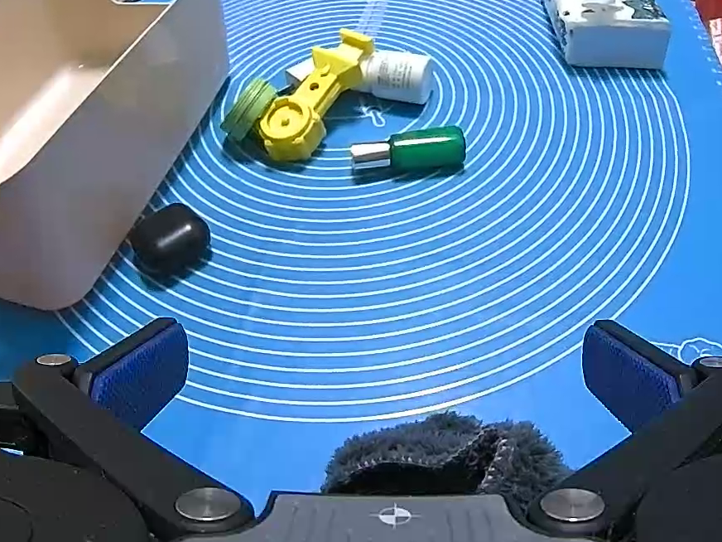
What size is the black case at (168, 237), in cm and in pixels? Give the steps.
Real size ~ 4.4 cm
Edge pixels: (154, 210), (187, 273)
Apparent size = sqrt((187 - 154)**2 + (273 - 210)**2) = 71 px
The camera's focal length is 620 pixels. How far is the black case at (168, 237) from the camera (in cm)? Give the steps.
Depth = focal length * real size / apparent size = 620 * 4.4 / 71 = 38.4 cm
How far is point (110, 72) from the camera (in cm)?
31.7
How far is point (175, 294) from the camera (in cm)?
35.3
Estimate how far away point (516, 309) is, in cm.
34.0
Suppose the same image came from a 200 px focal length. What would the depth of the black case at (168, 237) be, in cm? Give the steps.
Depth = focal length * real size / apparent size = 200 * 4.4 / 71 = 12.4 cm
